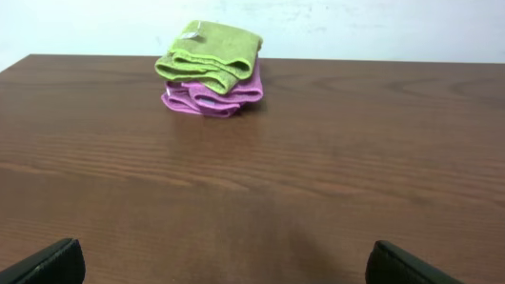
**Question:** Can you tell me whether the purple cloth at (189,98) is more than 20 centimeters from the gripper's fingertips in a straight line?
**Answer:** Yes.

**Question:** Compared with the gripper, is the lime-green cloth at (211,58) farther left?
**Answer:** Yes.

**Question:** Moving forward 20 centimeters, would the gripper's fingertips go farther than the lime-green cloth at (211,58)?
**Answer:** No.

